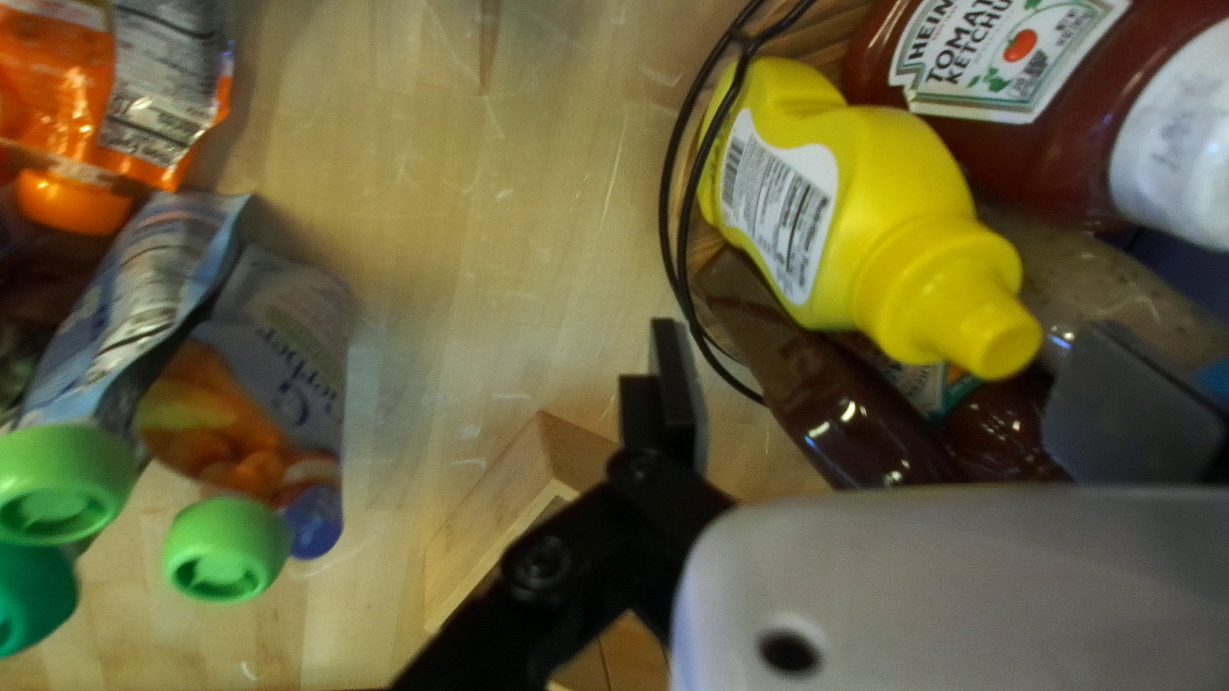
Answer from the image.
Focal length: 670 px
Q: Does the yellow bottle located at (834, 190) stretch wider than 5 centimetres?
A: Yep
